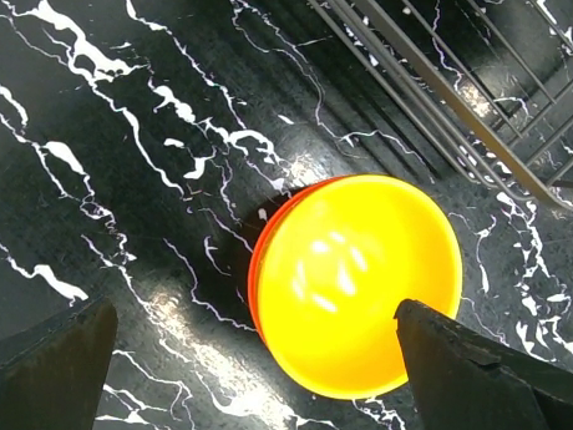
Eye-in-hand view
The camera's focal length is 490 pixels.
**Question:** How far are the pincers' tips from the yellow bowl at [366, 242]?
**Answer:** 133 mm.

